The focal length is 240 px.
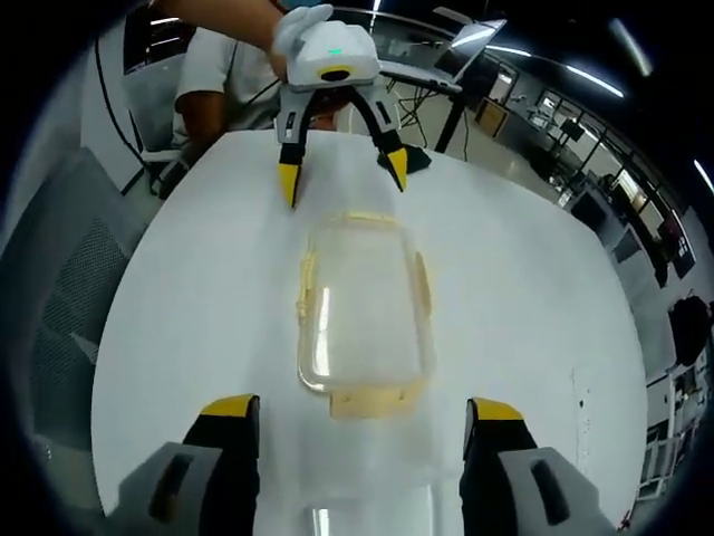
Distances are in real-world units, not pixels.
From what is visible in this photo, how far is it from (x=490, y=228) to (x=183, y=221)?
425 mm

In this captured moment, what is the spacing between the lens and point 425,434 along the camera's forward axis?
157mm

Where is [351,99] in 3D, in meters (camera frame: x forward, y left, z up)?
(0.188, 0.007, 0.195)

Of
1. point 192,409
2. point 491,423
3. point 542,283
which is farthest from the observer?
point 542,283

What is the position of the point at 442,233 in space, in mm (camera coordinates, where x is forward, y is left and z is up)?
(279, -105, 67)

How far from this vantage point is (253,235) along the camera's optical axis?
0.745ft

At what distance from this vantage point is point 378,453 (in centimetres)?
14.5

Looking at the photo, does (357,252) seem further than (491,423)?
Yes

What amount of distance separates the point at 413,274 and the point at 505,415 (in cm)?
17.6

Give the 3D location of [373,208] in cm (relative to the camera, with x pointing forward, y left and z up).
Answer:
(27.9, -1.8, 9.7)

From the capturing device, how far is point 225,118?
375mm

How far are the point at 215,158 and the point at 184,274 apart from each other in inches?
9.45

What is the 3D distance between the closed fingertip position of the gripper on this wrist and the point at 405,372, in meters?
0.062

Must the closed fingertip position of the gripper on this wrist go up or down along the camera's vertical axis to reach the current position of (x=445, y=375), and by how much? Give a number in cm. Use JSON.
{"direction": "down", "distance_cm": 2.3}

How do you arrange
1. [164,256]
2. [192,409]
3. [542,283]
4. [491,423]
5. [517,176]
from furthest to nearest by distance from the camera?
1. [517,176]
2. [542,283]
3. [164,256]
4. [192,409]
5. [491,423]

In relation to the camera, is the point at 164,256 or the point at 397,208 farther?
the point at 397,208

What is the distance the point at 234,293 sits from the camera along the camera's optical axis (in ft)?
0.626

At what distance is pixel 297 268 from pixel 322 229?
0.057 meters

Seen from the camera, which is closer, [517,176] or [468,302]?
[468,302]

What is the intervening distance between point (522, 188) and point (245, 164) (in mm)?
611

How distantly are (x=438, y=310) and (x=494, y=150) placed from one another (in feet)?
12.514

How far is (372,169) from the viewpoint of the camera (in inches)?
12.97

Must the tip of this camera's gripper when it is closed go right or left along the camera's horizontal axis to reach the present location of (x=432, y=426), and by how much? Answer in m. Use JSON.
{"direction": "right", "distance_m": 0.049}

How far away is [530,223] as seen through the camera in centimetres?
36.0

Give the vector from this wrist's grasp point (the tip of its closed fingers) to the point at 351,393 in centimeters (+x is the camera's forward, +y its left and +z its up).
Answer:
(3.4, 1.6, -2.4)

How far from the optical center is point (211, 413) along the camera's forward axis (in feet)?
0.252

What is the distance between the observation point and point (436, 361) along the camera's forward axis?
7.55 inches
